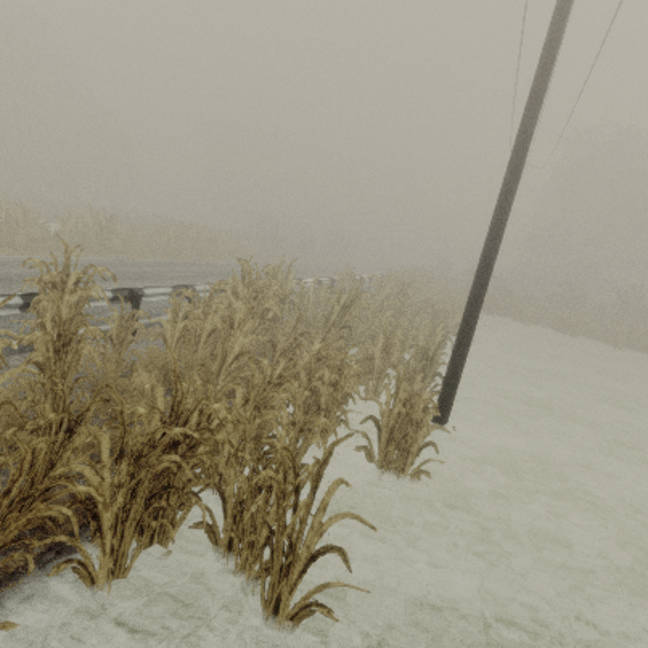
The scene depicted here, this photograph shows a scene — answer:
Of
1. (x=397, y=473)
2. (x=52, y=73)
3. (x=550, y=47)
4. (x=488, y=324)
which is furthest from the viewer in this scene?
(x=52, y=73)

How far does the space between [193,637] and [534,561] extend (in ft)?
14.3

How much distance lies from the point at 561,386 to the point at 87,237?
66.6ft

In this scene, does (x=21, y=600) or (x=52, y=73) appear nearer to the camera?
(x=21, y=600)

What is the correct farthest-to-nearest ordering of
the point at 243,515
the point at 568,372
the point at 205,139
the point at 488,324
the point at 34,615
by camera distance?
the point at 205,139, the point at 488,324, the point at 568,372, the point at 243,515, the point at 34,615

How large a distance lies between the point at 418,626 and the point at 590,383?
1839cm

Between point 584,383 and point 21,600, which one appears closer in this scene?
point 21,600

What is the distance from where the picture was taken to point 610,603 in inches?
232

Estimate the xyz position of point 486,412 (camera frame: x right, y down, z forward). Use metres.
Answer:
(4.03, 2.24, 13.11)

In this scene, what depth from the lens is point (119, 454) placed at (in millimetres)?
3674

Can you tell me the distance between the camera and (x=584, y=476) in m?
9.90

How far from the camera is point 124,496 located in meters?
3.79

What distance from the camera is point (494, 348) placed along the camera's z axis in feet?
80.1

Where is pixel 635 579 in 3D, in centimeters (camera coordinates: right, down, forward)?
(386, 319, 656)

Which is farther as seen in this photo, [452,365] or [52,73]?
[52,73]

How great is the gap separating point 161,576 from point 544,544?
5.00 metres

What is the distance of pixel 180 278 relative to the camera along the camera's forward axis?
17583 mm

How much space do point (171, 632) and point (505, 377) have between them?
635 inches
